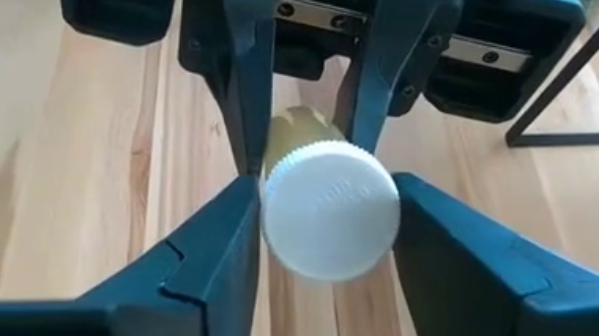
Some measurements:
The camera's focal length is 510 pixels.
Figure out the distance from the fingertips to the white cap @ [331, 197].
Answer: 1.4 cm.
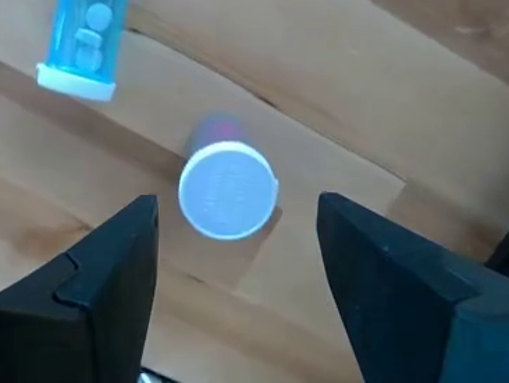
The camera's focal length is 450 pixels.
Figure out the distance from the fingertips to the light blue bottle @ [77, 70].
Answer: 8.7 cm.
